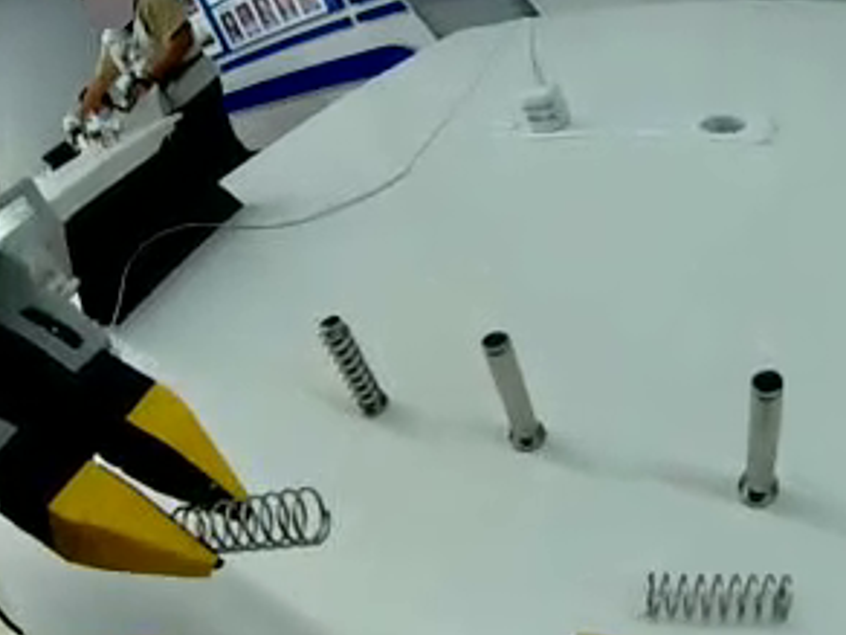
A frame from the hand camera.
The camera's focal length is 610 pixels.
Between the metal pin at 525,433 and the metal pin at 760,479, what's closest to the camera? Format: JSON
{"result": "metal pin at 760,479"}

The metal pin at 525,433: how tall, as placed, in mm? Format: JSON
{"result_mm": 57}

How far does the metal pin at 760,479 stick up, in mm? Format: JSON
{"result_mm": 57}

